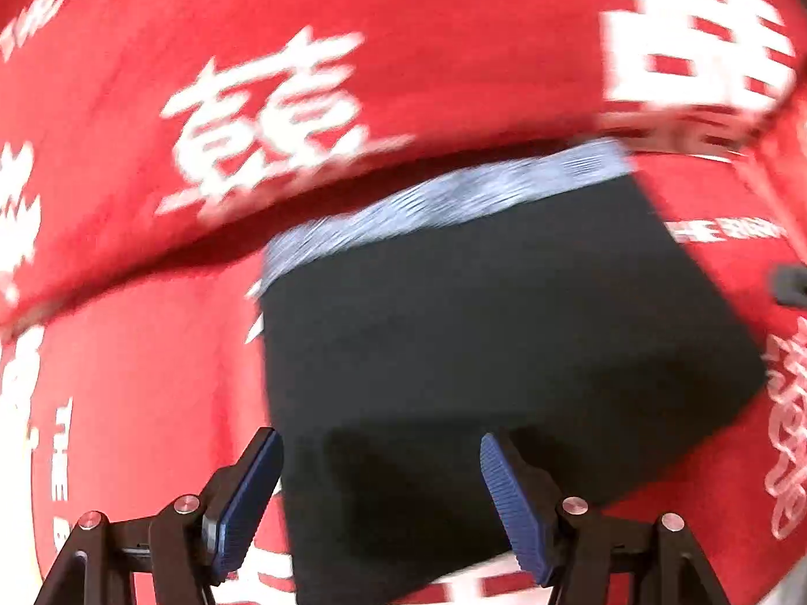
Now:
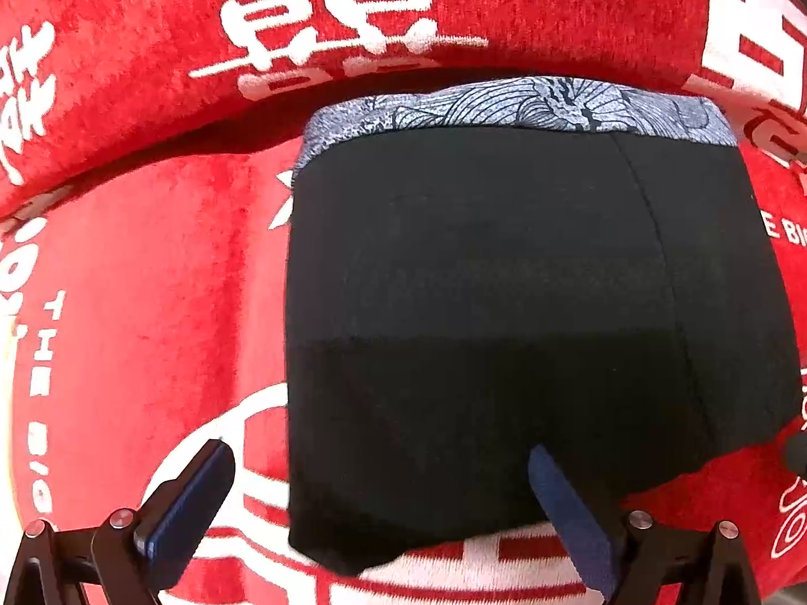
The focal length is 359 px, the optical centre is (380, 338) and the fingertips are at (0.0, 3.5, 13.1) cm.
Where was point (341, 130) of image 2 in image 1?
[283, 263]
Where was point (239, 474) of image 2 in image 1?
[253, 553]
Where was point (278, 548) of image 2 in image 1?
out of view
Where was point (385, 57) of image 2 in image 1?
[321, 174]
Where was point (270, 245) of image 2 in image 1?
[249, 357]
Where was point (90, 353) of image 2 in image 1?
[103, 458]
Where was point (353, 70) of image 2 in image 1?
[295, 190]
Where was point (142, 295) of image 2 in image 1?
[143, 405]
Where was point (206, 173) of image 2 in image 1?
[186, 290]
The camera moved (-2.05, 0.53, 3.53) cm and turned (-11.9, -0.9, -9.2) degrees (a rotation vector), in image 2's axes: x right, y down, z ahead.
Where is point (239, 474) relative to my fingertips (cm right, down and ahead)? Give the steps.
Same point in image 1: (253, 553)
Lens distortion: too large to triangulate
Depth: about 21.3 cm
Right of the camera: about -9.4 cm
Down from the camera: about 9.0 cm
Offset = (right, down, depth) - fingertips = (-9.4, 9.0, 21.3) - (0.0, 3.5, 13.1) = (-9.4, 5.5, 8.2) cm
Would the fingertips close on that exact spot? no
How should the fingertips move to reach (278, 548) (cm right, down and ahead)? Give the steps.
Same point in image 1: out of view, so can't triangulate
Depth: about 18.3 cm
Right of the camera: about -6.1 cm
Down from the camera: about 12.6 cm
Offset = (right, down, depth) - fingertips = (-6.1, 12.6, 18.3) - (0.0, 3.5, 13.1) = (-6.1, 9.1, 5.2) cm
Would the fingertips close on that exact spot? no
